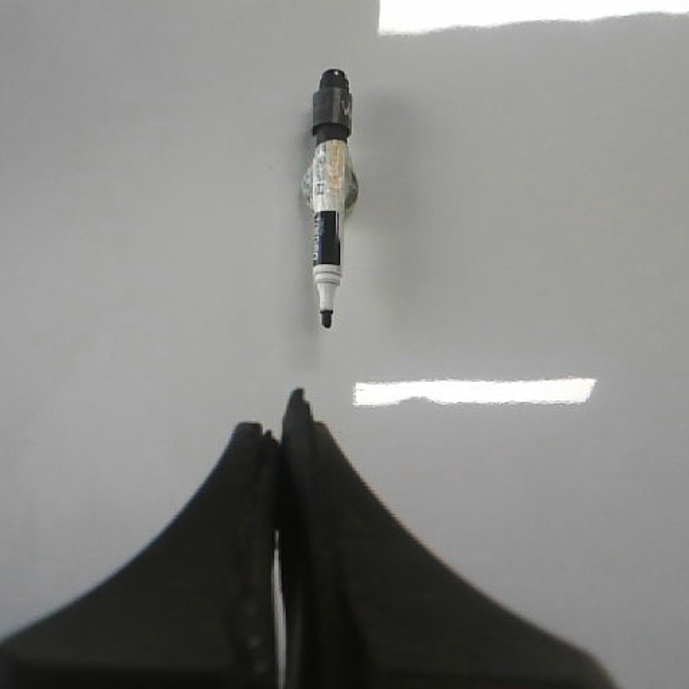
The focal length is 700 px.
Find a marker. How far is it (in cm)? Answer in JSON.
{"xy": [335, 190], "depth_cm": 35.4}
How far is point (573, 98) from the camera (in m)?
0.384
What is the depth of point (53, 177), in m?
0.386
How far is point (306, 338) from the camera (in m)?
0.365
